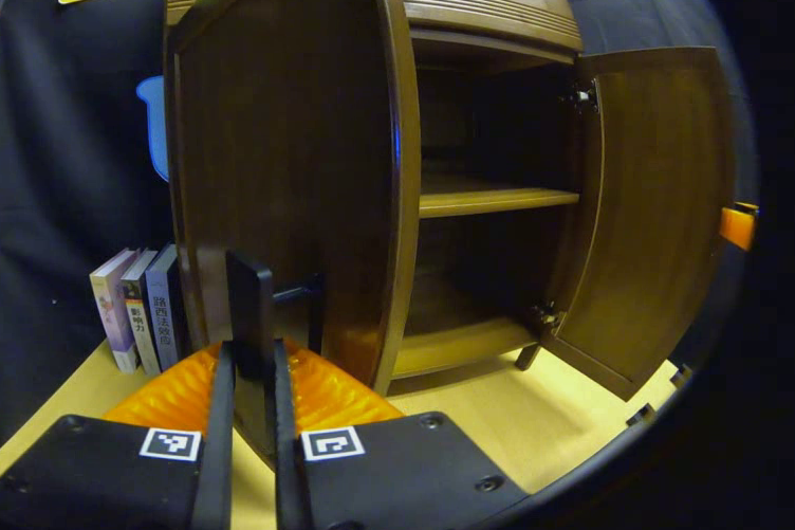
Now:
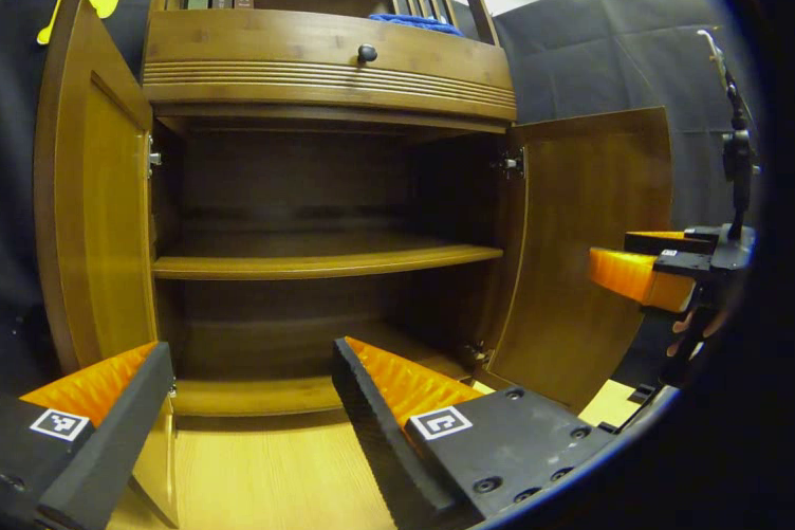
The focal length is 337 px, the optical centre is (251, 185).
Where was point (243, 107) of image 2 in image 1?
hidden
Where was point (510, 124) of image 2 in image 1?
[576, 54]
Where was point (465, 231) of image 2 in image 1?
[531, 173]
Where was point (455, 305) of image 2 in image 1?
[523, 259]
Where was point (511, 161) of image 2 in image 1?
[582, 93]
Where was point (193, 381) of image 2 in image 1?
hidden
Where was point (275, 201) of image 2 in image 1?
hidden
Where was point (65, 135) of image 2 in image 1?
moved
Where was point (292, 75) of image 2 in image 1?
out of view
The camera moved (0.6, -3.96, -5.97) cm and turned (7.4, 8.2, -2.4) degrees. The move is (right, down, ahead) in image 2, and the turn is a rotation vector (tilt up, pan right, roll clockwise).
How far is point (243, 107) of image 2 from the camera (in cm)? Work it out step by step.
Match in image 1: hidden, so can't triangulate
Depth ≈ 40.3 cm
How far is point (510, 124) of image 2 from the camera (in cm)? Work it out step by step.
Match in image 1: (576, 54)
Lens distortion: too large to triangulate
Depth ≈ 41.6 cm
